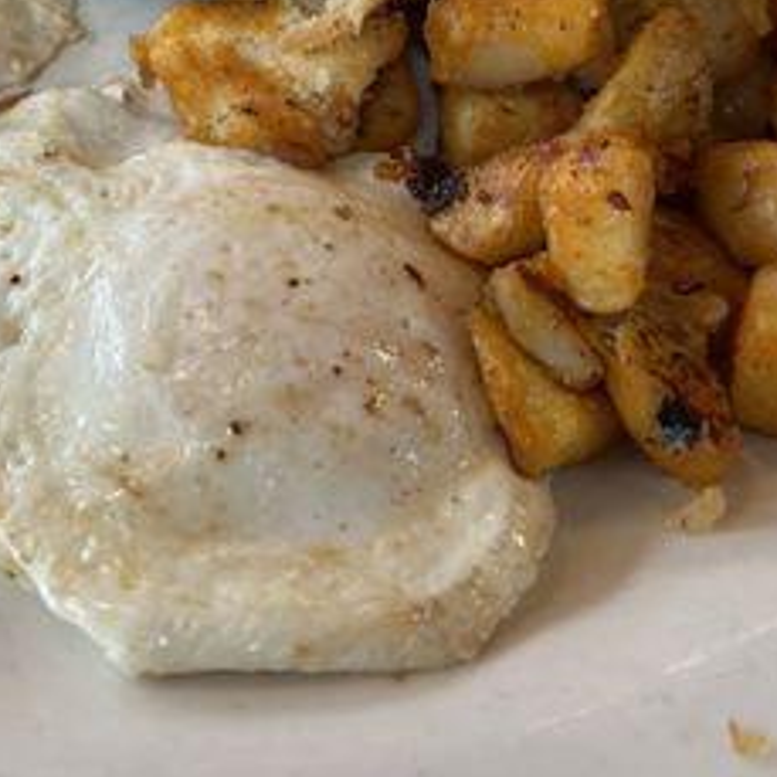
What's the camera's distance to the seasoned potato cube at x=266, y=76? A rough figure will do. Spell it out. three hundred thirty-two millimetres
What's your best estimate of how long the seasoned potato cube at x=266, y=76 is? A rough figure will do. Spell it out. thirty-two millimetres
